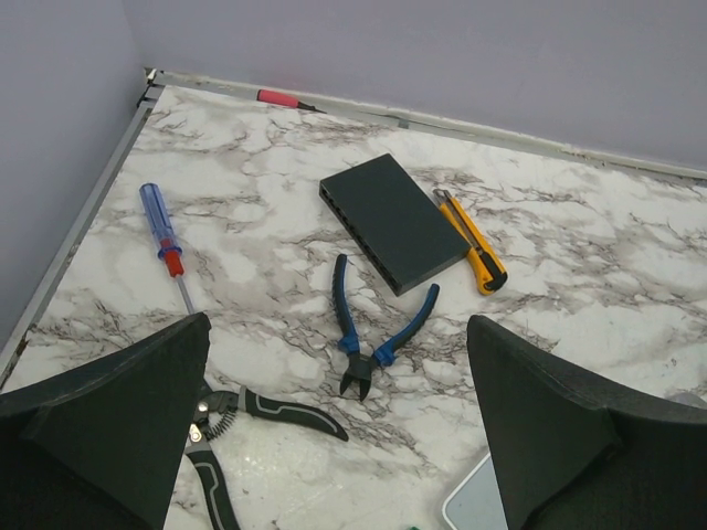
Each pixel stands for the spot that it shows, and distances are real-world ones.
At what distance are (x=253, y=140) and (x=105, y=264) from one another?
230 mm

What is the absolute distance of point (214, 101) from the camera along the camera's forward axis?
0.575 m

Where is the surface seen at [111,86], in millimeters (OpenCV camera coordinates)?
(-301, -224, 523)

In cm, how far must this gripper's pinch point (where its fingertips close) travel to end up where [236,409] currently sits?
27.0

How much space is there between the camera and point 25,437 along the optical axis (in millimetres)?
66

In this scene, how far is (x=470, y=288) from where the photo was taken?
480mm

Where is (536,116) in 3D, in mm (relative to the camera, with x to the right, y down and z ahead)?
(255, -219, 612)

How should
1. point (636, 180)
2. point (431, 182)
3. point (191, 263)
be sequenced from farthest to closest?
point (636, 180)
point (431, 182)
point (191, 263)

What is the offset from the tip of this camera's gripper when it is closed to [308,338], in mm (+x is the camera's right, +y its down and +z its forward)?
(-41, 48, 276)

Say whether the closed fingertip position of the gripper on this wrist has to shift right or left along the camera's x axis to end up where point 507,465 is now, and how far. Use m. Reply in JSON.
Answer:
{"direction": "right", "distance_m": 0.046}

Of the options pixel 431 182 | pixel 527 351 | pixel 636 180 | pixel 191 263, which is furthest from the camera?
pixel 636 180

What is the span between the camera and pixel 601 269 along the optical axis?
0.520m

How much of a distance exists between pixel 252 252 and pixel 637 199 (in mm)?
522

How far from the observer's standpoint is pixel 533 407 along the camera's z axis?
0.096 metres

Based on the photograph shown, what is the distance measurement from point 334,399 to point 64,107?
0.407 m

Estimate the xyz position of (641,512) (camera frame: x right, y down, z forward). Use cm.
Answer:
(4.3, 3.6, 6.4)

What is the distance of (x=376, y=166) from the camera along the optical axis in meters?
0.519

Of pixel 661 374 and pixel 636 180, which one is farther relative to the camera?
pixel 636 180

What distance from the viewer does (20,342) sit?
0.392 meters

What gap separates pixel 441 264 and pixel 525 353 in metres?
0.360

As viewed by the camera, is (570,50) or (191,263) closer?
(191,263)

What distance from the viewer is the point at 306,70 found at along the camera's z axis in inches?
23.23

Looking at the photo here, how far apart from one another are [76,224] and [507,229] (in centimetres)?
49.1

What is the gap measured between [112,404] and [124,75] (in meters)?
0.595

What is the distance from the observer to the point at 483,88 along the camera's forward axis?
58.5 cm

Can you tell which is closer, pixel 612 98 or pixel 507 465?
pixel 507 465

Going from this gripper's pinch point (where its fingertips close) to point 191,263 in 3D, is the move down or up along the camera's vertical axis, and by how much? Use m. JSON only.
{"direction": "up", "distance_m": 0.026}
